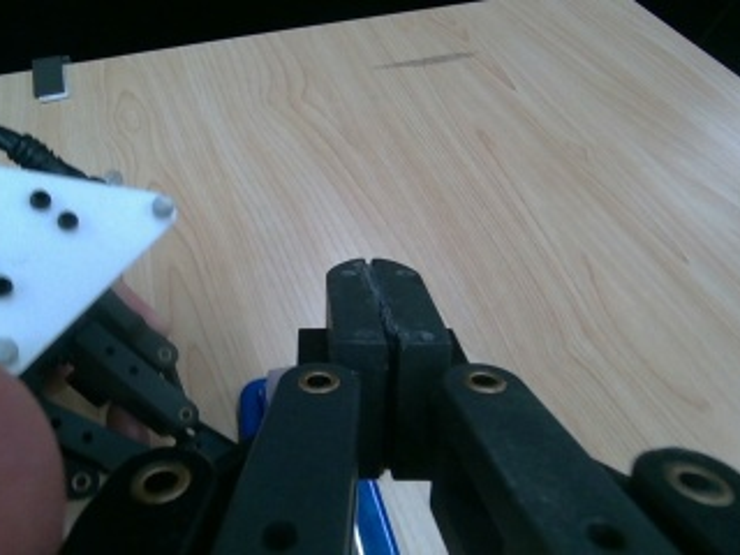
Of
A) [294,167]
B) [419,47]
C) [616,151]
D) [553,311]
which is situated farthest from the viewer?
[419,47]

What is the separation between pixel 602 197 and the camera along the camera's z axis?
1.094 ft

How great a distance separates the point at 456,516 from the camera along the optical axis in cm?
7.1

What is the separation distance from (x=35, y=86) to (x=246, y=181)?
174 millimetres

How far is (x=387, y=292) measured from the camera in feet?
0.299

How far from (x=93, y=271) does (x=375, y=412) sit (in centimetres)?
7.2

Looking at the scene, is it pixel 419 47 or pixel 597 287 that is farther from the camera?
pixel 419 47

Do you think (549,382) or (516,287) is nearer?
(549,382)

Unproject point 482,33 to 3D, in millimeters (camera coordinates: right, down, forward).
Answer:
(95, -208, 435)

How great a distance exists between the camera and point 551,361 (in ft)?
0.852

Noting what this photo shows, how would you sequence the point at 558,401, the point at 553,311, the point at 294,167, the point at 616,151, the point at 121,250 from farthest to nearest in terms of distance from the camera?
the point at 616,151 → the point at 294,167 → the point at 553,311 → the point at 558,401 → the point at 121,250

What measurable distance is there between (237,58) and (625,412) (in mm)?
349

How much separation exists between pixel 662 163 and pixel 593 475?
36.5 centimetres

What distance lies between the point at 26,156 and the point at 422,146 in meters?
0.254

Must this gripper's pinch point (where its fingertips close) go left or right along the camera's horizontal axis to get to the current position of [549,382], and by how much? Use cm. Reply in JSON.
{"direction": "right", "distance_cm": 8.7}

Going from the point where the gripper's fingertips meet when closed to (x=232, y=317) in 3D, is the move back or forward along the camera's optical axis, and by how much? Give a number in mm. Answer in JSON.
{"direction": "forward", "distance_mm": 140}

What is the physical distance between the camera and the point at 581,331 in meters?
0.272

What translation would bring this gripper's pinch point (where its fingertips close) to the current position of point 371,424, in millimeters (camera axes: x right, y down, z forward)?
(0, 17, -32)

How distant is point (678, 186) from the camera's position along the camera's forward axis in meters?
0.348

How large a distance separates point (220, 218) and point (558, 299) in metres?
0.195

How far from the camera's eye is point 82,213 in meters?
0.111

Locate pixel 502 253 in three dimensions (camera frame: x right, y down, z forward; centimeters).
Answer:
(7.6, -1.4, 29.7)

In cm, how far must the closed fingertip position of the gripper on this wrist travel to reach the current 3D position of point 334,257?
17.1

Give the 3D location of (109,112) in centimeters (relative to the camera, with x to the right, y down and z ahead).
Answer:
(-17.9, -11.4, 33.1)

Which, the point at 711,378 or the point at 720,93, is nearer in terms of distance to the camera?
the point at 711,378

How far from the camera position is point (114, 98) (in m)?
0.340

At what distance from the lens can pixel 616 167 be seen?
35.2cm
